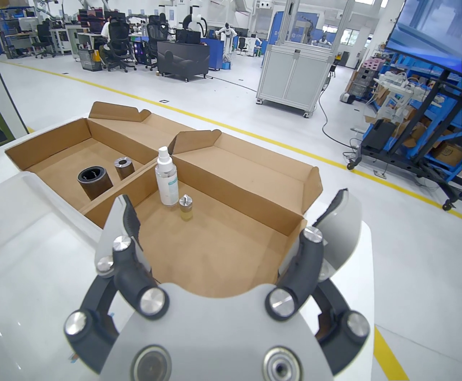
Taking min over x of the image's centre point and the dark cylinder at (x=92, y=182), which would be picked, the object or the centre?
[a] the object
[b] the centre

a

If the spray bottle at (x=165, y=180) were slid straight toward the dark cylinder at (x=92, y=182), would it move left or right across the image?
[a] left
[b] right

a

